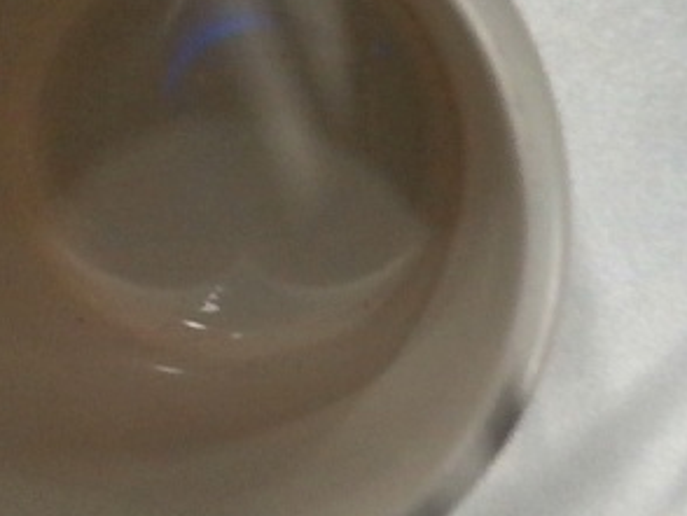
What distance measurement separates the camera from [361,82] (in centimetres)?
16.9

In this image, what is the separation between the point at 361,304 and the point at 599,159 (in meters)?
0.055

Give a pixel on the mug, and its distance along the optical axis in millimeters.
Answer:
(129, 199), 176 millimeters

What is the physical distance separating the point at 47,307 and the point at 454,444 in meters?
0.082

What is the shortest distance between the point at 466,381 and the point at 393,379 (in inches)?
1.29

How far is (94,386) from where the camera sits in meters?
0.145

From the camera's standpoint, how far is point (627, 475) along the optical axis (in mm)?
189

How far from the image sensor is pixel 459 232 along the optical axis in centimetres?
16.9

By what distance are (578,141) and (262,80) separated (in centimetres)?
6.2

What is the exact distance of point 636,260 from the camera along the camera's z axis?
17.8 cm

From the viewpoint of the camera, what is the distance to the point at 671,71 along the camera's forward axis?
16.9cm

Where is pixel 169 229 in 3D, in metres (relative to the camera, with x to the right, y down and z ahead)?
(-0.033, -0.005, 0.177)

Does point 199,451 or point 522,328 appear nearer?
point 199,451

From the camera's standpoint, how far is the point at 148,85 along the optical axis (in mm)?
172

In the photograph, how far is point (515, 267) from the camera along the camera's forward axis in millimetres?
127

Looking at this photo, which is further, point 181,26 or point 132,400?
point 181,26

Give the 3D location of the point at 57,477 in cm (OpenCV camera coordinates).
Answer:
(-3.6, 2.8, 11.9)

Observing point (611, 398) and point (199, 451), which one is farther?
point (611, 398)
